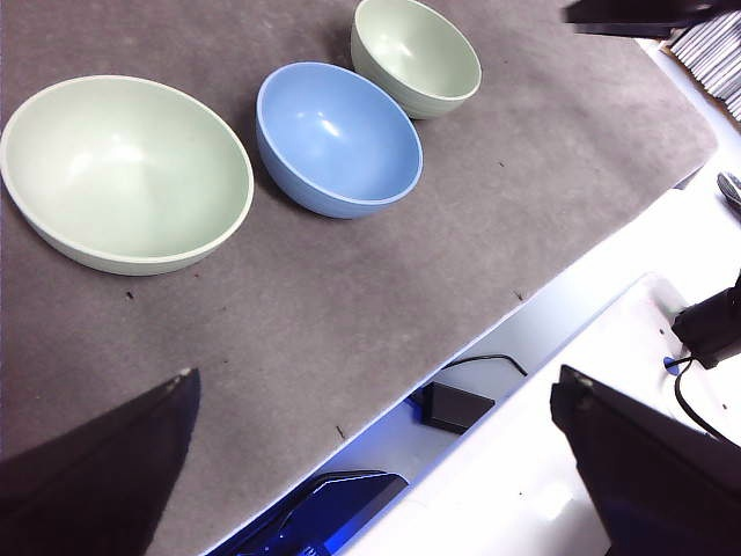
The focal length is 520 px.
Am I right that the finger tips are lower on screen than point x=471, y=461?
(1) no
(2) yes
1
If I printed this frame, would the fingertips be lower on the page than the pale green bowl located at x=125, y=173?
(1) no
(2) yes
2
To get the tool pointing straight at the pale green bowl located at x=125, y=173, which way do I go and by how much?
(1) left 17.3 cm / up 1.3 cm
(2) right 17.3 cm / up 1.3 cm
1
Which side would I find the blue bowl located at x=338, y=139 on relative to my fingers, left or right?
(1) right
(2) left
2
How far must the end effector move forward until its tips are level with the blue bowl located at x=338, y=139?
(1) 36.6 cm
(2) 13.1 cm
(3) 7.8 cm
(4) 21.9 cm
1
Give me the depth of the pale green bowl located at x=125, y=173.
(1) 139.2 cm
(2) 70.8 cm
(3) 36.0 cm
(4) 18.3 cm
3
